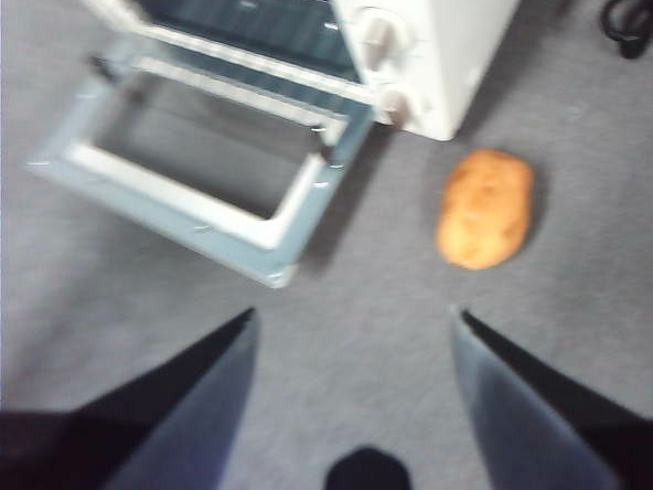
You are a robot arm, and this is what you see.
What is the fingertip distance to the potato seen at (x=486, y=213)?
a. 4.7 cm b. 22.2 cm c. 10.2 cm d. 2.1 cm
b.
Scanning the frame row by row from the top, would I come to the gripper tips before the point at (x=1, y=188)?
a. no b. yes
a.
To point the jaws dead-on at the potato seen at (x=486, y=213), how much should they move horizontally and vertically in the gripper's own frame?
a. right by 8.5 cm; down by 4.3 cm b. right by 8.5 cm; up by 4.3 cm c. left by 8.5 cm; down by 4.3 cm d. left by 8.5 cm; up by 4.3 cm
a.
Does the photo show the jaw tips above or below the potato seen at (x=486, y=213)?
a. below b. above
a.
